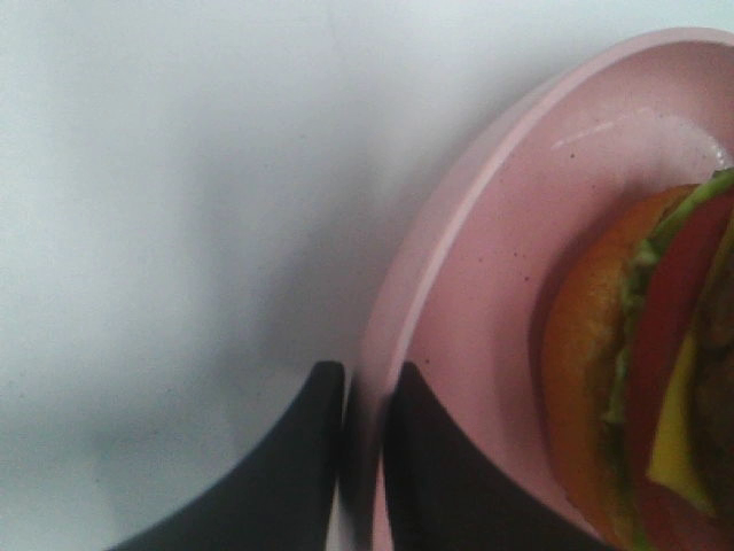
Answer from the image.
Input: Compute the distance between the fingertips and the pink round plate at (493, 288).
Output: The gap between the jaw tips and the pink round plate at (493, 288) is about 1.7 inches.
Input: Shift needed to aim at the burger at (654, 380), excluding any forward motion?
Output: To line the gripper up with the burger at (654, 380), it should move 2.4 inches right and 0.2 inches up.
